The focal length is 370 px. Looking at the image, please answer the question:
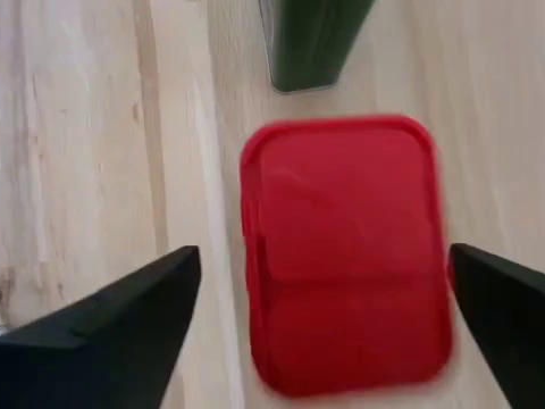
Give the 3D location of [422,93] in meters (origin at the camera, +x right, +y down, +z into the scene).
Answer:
(0.136, -0.100, 0.322)

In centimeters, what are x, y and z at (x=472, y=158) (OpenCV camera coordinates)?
(17.9, -4.1, 31.8)

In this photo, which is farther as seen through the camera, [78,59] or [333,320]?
[78,59]

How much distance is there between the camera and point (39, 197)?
0.312 metres

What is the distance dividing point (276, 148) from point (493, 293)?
0.062 metres

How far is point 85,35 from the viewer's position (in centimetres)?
32.3

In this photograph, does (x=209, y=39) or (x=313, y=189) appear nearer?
(x=313, y=189)

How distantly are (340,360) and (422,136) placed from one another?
5.5 cm

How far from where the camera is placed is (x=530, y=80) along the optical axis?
325 mm

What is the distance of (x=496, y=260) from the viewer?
9.1 centimetres

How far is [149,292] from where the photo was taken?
0.078 meters

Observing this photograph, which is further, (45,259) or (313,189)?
(45,259)

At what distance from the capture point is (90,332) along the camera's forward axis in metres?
0.062

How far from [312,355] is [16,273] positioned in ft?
1.027

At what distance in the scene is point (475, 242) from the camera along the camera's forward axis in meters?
0.312

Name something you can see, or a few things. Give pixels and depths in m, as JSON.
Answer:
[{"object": "red box", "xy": [343, 250], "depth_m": 0.082}]

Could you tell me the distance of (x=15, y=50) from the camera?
32.2cm

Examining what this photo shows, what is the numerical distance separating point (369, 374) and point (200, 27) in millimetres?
323
